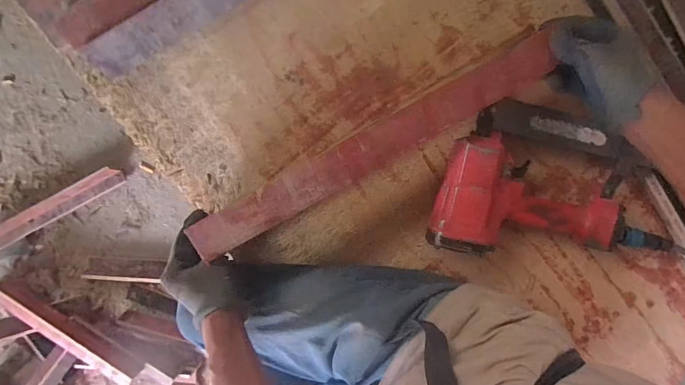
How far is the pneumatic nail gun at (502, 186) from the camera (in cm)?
50.0
